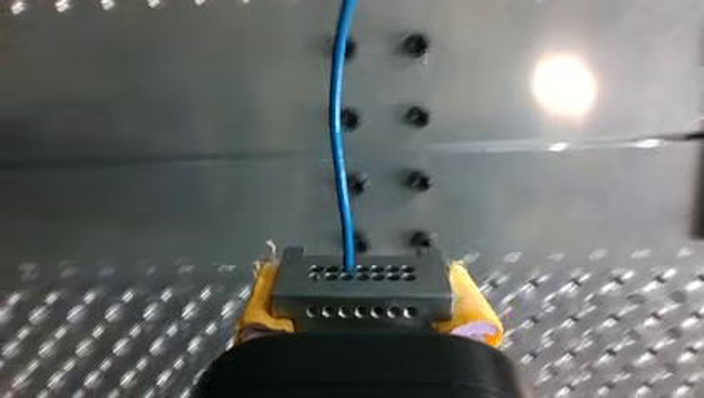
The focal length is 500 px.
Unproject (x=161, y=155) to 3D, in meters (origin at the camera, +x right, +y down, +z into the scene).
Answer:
(-0.089, -0.027, 0.232)

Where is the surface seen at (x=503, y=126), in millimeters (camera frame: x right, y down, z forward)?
(67, -38, 223)

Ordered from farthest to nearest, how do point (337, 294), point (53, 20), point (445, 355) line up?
point (53, 20) > point (337, 294) > point (445, 355)

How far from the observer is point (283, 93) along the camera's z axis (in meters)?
0.222

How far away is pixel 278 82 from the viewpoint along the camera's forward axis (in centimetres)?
22.1

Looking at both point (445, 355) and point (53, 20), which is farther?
point (53, 20)

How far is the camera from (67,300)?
25.6 centimetres

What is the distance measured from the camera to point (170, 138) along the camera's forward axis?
229 mm

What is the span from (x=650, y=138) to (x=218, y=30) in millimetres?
195

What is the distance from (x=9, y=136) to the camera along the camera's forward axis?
0.231 meters

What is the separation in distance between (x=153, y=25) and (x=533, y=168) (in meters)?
0.179

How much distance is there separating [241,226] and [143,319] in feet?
0.243

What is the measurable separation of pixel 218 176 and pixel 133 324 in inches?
3.66

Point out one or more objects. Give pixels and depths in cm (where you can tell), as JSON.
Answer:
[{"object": "shiny table", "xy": [498, 166], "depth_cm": 22.8}, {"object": "thin blue cable", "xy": [336, 125]}]

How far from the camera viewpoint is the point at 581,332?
0.824 ft

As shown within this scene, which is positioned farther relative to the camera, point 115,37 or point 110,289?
point 110,289

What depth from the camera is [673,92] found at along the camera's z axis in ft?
0.712

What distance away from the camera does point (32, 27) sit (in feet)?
0.711
